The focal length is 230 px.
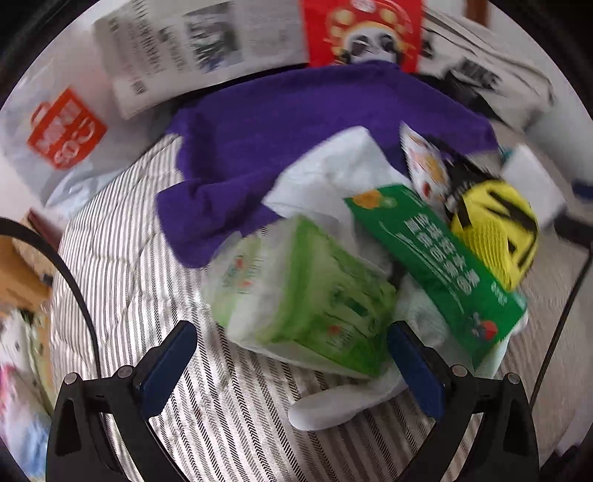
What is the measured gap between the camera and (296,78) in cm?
24.2

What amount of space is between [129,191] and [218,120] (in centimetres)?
13.7

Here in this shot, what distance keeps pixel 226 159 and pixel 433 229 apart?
18.5 centimetres

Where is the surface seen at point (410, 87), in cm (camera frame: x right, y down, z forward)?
(17.6, -25.5, 23.6)

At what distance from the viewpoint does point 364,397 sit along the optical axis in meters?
0.093

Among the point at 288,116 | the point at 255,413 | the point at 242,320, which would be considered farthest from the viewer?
the point at 288,116

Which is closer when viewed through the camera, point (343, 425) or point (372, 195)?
point (343, 425)

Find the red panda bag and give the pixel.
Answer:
[361, 33]

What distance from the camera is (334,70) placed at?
244mm

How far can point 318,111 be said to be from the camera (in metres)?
0.227

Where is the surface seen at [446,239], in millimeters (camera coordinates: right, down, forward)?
(90, -11, 112)

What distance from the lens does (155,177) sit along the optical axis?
8.43 inches

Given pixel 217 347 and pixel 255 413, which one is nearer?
pixel 255 413

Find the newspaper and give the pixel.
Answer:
[200,48]

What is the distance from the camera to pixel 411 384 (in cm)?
7.5

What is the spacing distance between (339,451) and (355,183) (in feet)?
0.542

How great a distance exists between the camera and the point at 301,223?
83 mm

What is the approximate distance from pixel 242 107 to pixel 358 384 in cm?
30.7

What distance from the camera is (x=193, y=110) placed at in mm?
212
